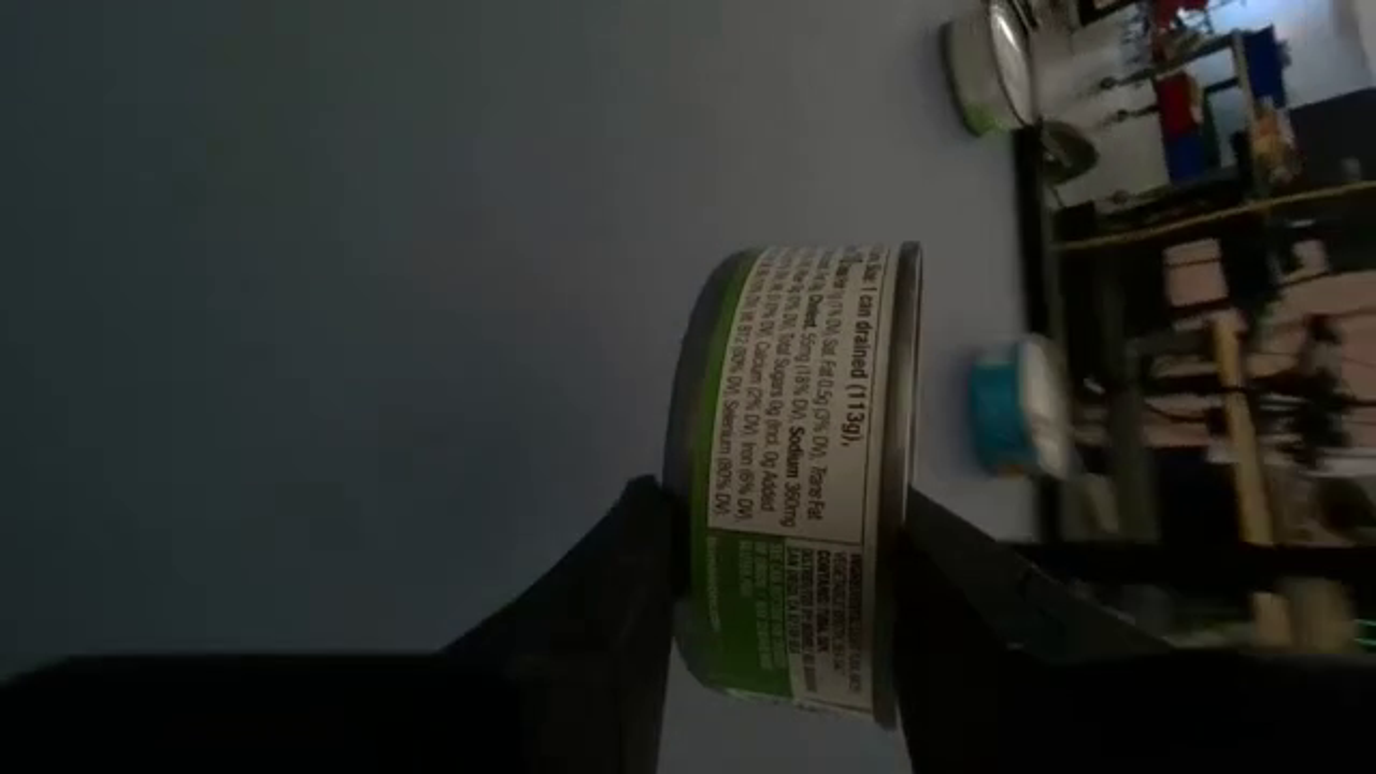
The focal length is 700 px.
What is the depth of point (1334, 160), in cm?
264.2
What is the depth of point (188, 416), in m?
0.124
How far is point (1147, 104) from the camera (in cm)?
406.0
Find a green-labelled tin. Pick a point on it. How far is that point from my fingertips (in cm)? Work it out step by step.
Where the fingertips would meet: at (761, 510), depth ≈ 10.9 cm
Green-labelled tin: at (796, 383), depth ≈ 9.6 cm
Forward = object depth − fingertip depth = 9.6 − 10.9 = -1.3 cm
Right of the fingertips ≈ 0.4 cm
Down from the fingertips ≈ -1.9 cm
Total distance = √(forward² + right² + down²) = √((-1.3)² + 0.4² + (-1.9)²) = 2.3 cm
